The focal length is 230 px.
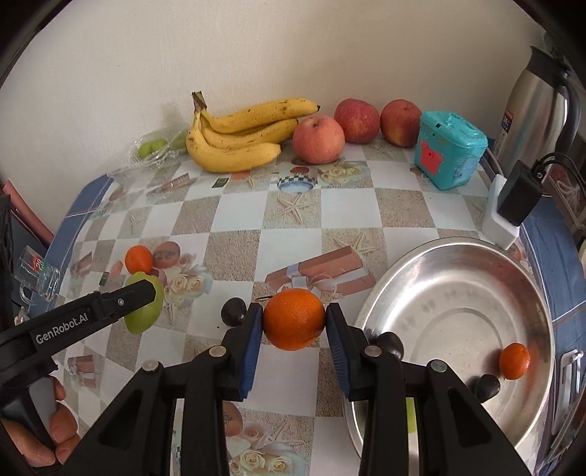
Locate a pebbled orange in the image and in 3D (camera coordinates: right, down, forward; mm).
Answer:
(294, 319), at (1, 32, 105)

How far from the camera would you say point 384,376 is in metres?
0.061

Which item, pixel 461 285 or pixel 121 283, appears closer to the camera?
pixel 461 285

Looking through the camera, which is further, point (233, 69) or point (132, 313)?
point (233, 69)

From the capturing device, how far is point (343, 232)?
0.228m

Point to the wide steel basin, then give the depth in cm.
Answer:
(458,308), 16.6 cm

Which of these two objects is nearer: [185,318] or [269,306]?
[269,306]

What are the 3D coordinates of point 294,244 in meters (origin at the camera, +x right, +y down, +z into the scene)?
(0.002, -0.008, 0.230)

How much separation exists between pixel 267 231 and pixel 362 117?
215 millimetres

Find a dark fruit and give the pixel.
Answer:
(487, 388)

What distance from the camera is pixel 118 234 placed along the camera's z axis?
294 millimetres

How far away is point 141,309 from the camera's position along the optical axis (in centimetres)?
14.1

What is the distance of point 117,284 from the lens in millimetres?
246

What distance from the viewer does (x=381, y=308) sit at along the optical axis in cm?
16.2

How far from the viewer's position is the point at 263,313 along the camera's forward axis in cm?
11.4

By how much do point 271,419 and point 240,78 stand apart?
479 mm

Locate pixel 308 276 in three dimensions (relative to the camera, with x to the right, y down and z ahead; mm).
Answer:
(16, 23, 210)

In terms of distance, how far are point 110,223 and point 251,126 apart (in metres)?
0.308

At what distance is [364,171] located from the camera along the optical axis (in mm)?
273

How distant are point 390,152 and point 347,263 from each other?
20.6cm
